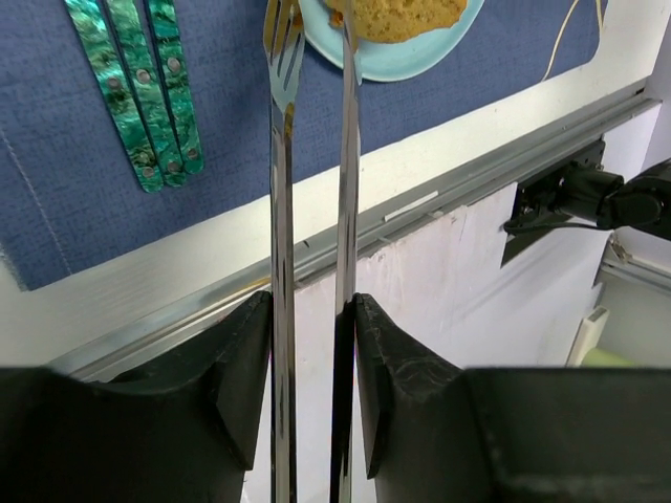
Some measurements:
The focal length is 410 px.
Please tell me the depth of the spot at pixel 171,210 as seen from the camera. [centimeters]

Looks like 23.8 cm.

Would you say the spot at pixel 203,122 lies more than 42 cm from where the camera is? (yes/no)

no

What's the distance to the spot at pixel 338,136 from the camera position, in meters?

Depth: 0.288 m.

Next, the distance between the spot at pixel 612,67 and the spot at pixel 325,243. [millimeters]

459 mm or so.

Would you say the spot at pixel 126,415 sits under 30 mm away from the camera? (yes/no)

no

